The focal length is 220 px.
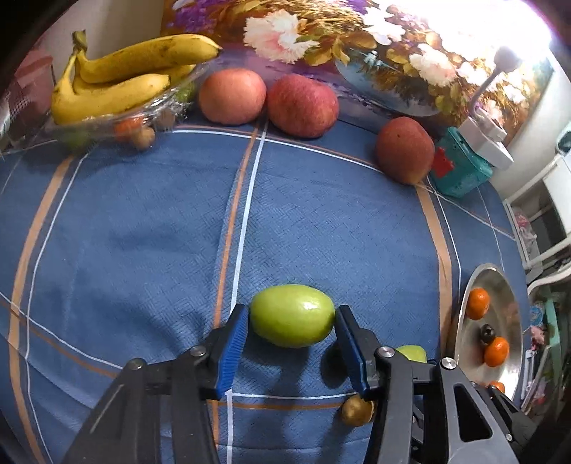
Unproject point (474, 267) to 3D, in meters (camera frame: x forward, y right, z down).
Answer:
(0.210, 0.243, 0.022)

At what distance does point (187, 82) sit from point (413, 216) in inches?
10.43

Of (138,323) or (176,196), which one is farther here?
(176,196)

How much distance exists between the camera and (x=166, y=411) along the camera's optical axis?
0.092m

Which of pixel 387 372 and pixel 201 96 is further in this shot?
pixel 201 96

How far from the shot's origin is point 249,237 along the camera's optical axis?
15.6 cm

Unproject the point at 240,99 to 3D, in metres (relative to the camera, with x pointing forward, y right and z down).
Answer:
(0.170, -0.046, -0.145)

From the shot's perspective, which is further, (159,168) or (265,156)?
(265,156)

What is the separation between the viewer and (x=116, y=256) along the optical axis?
125mm

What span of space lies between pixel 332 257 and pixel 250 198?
0.079 m

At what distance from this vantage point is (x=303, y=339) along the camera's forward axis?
11.5 cm

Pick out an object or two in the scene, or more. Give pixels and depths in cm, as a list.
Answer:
- blue-clothed table (143, 232): 13.7 cm
- green fruit (293, 316): 11.4 cm

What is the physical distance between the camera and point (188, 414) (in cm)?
4.6

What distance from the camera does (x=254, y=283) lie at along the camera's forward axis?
0.146 meters

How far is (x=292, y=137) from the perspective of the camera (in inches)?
8.29

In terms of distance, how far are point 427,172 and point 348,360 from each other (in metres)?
0.228

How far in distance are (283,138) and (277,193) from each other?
0.076m

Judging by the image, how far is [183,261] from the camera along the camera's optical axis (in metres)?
0.138
